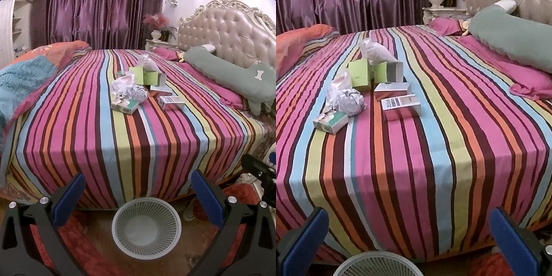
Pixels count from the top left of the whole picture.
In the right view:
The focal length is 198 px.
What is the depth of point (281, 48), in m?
0.729
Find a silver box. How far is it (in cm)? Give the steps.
Location: (401, 105)
Edge pixels: (382, 110), (420, 104)
Apparent span = √((420 − 382)² + (110 − 104)²) = 38 px
True span ≈ 7.8 cm
Depth = focal length × true span ÷ apparent span = 198 × 7.8 ÷ 38 = 40.6 cm
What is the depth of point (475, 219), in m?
0.407
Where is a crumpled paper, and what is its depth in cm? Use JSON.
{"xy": [350, 102], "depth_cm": 40.1}
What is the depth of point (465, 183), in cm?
33.9
